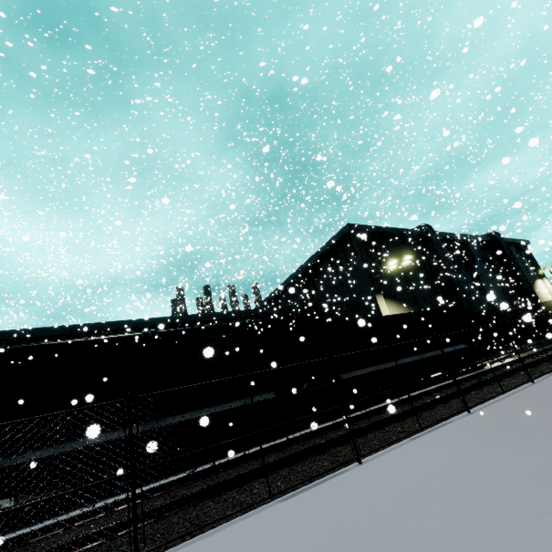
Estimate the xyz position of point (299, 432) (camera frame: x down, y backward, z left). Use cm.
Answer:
(591, -1091, -90)

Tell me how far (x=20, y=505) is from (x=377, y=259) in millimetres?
30982

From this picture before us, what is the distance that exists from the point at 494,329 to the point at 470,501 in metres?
39.7

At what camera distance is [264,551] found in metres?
3.43

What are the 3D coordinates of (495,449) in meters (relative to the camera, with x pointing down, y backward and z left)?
(2.97, -4.93, -3.76)

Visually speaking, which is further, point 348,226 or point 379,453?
point 348,226

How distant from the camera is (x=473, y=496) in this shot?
3.77 meters

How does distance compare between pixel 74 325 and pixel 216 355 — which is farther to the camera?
pixel 74 325

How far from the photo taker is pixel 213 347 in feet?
36.5

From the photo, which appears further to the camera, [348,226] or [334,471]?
[348,226]

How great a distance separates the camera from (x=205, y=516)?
484 centimetres

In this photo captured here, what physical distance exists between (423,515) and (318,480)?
248 cm

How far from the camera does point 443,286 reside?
34287mm

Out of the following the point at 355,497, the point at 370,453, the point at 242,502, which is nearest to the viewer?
the point at 355,497

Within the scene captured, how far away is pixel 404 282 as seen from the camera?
31309mm

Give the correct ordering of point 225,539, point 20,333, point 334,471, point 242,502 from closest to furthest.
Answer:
point 225,539 → point 242,502 → point 334,471 → point 20,333

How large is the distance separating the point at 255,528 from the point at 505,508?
325 centimetres

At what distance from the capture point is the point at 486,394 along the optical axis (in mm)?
9392

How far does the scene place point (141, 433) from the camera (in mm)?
8786

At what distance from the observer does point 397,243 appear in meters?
33.9

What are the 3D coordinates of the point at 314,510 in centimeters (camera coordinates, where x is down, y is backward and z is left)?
(347, -425, -57)

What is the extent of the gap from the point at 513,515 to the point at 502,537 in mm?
478

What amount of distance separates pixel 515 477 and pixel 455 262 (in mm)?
39781
